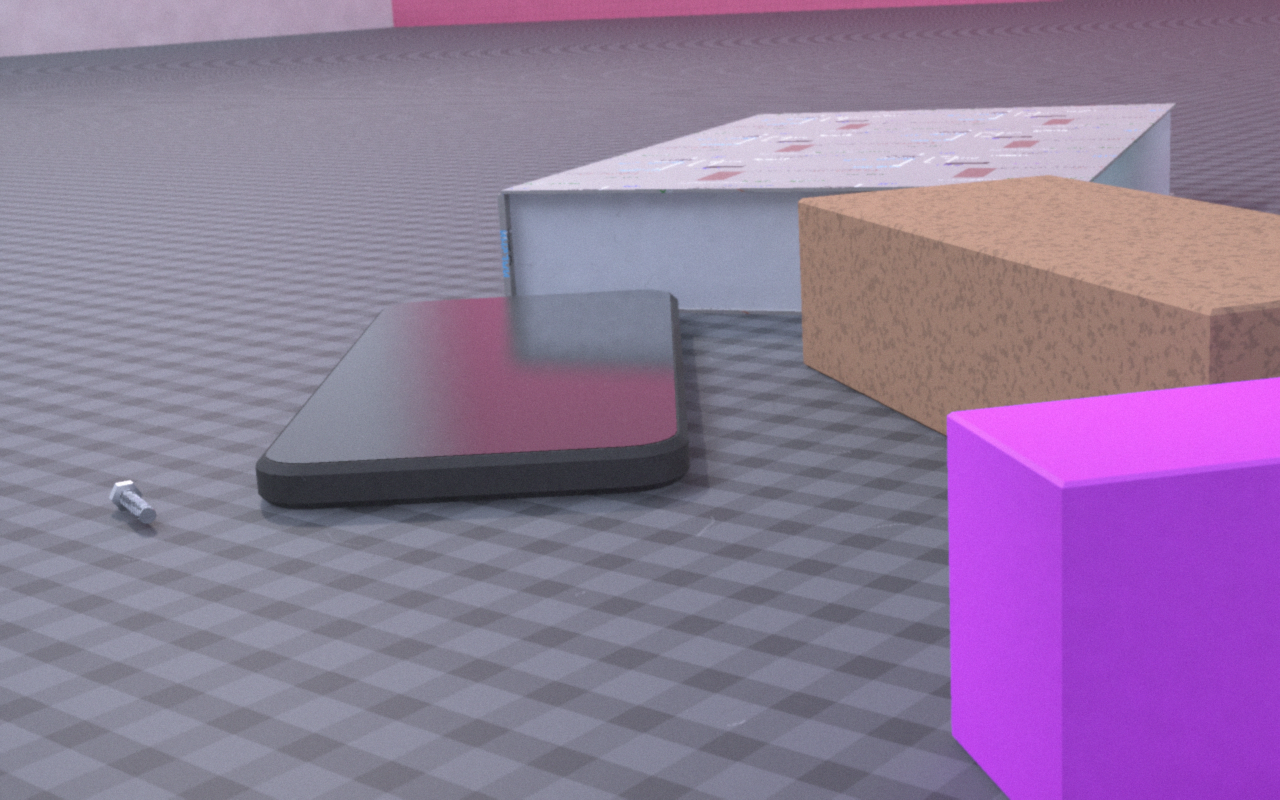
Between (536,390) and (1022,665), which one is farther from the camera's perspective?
(536,390)

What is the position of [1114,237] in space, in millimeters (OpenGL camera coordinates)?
(82, 28, -302)

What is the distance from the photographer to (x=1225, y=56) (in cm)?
139.3

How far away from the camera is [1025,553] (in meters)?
0.171

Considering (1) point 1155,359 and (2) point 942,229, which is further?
(2) point 942,229

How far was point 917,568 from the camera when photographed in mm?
254

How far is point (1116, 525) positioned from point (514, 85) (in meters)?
1.442

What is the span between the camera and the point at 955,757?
0.193 m

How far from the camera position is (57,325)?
1.615 ft

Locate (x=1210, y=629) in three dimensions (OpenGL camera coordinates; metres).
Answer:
(0.055, -0.022, -0.167)

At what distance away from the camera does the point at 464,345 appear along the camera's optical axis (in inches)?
15.36

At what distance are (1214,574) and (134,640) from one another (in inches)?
5.83

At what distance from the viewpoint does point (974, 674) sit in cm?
18.8

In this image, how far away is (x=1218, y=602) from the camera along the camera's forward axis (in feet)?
0.546

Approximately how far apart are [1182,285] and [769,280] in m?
0.199

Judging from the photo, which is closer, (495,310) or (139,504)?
(139,504)

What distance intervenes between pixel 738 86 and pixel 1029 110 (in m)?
0.766
